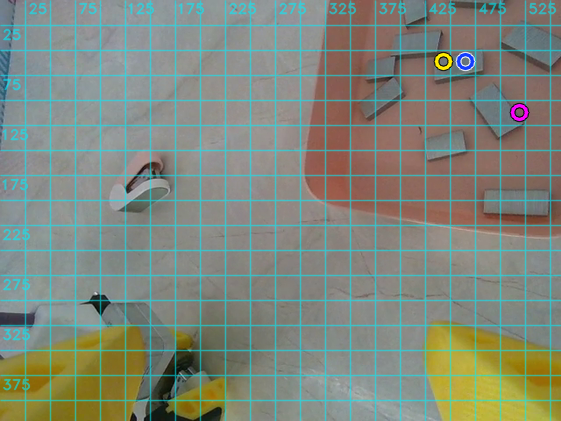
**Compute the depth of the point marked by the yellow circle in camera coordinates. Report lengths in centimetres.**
Approx. 19.0 cm

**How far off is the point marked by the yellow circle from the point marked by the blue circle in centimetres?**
Approx. 1.1 cm

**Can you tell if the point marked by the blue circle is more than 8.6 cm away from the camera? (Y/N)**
Y

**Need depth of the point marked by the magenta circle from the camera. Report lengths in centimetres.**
Approx. 17.2 cm

